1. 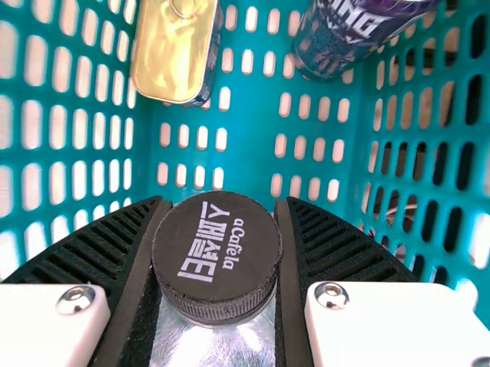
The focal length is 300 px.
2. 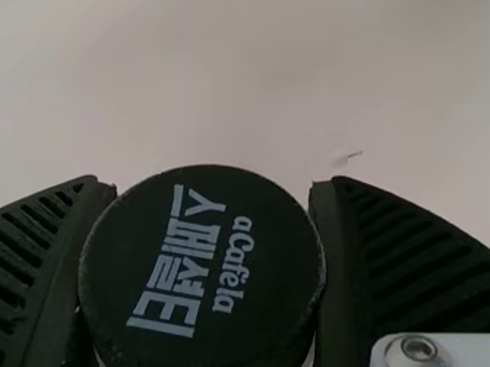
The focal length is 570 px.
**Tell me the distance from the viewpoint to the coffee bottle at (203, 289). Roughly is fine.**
around 9cm

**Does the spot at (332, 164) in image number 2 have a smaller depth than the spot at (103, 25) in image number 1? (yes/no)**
no

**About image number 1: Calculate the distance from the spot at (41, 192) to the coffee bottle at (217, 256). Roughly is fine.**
around 14cm

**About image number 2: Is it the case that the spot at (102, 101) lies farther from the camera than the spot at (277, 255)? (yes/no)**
yes

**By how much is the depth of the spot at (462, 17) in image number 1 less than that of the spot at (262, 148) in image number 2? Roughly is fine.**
20cm

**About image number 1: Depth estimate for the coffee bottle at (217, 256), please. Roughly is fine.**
around 9cm

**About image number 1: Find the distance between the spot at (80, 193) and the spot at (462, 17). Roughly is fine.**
around 25cm

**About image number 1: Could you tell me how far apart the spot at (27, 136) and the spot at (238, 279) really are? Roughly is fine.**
around 14cm

